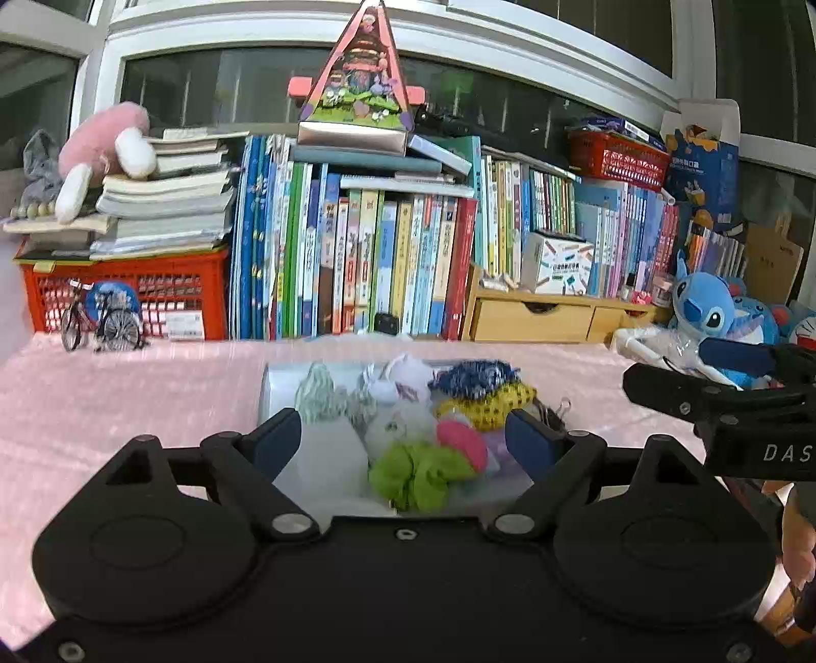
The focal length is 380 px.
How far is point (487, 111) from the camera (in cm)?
75.4
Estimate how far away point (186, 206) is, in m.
0.414
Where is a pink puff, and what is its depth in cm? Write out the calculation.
Position in the image: (462, 444)
Edge pixels: (438, 422), (488, 460)
Size in the image = √((488 - 438)² + (460 - 422)²) = 63 px
Physical size ≈ 4.7 cm
Distance from the camera = focal length × physical size / size in the image = 380 × 4.7 / 63 = 28.3 cm
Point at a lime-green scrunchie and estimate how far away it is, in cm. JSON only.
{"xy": [416, 472], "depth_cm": 25.9}
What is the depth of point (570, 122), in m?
0.688
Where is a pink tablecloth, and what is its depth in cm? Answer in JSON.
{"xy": [128, 398], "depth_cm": 35.1}
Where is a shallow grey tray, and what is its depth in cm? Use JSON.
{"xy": [278, 380], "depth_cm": 41.9}
